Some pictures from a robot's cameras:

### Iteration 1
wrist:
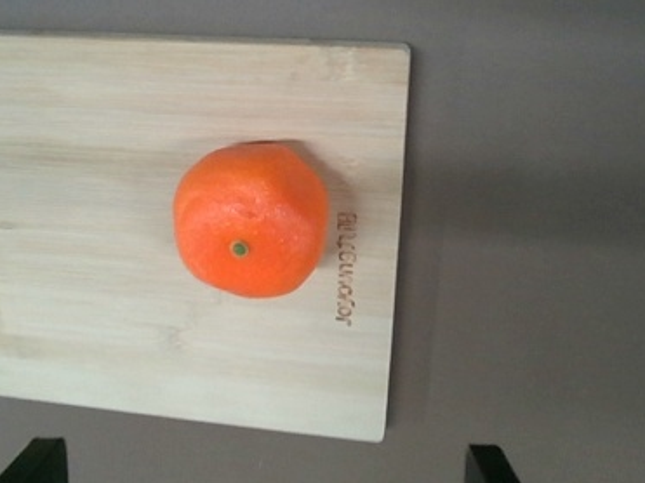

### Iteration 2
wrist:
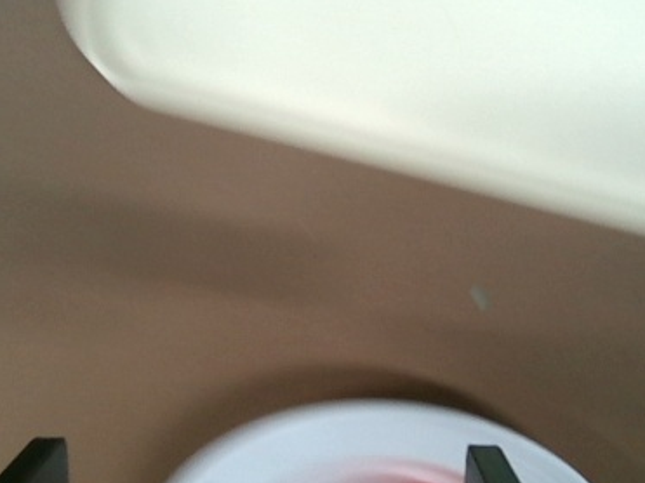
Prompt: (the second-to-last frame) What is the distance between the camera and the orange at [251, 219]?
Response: 11.6 inches


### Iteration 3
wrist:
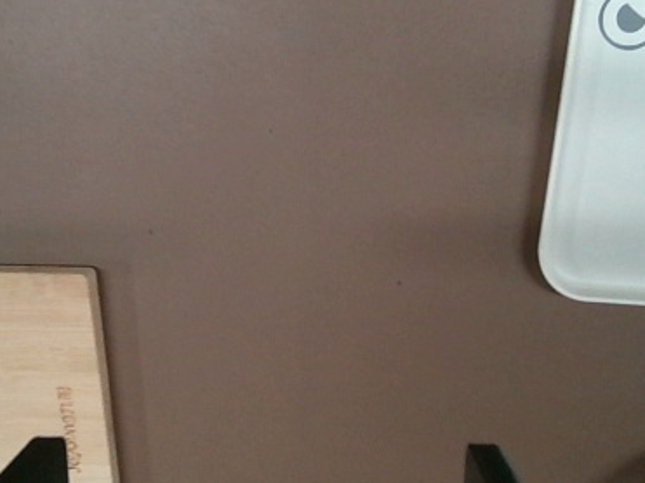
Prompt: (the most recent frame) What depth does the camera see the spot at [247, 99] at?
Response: 16.3 inches

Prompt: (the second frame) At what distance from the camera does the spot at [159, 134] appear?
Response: 10.5 inches

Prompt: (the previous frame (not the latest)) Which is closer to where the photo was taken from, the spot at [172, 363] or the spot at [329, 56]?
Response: the spot at [329, 56]

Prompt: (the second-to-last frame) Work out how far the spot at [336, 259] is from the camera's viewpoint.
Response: 10.9 inches

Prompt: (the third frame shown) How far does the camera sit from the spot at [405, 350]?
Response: 18.0 inches

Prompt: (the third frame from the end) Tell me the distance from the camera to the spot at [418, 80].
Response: 12.8 inches

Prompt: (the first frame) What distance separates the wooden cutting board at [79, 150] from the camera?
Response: 14.0 inches

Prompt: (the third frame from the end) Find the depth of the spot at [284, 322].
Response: 15.3 inches

